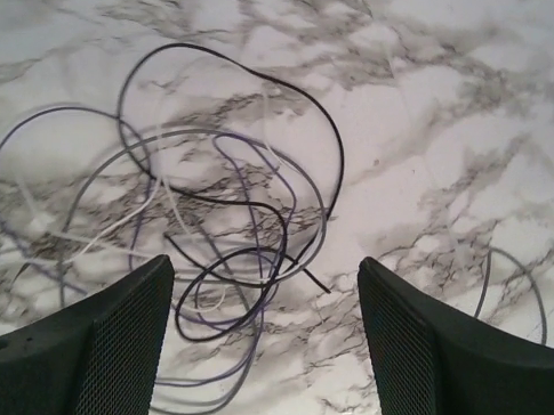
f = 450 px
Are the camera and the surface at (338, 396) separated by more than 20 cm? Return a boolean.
True
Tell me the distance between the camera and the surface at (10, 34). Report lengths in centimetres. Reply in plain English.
28.2 cm or so.
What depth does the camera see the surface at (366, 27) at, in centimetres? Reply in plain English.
I'd estimate 35.5 cm.
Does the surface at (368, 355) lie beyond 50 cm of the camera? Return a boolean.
False
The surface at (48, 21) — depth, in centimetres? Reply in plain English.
The camera is 28.9 cm from the surface at (48, 21).
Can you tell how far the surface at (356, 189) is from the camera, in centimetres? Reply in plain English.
The surface at (356, 189) sits about 34.4 cm away.
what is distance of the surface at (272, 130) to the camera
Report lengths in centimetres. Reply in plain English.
Close to 32.8 cm.
